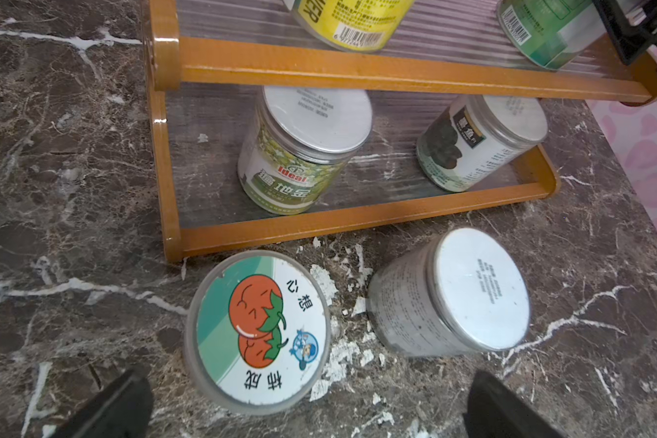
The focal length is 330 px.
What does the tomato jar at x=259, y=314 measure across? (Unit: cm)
Roughly 8.1 cm.
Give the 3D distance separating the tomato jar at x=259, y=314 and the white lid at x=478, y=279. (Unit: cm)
Roughly 16.1 cm.
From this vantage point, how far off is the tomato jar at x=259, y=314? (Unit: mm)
Roughly 188 mm.
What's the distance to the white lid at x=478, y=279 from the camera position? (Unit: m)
Roughly 0.239 m.
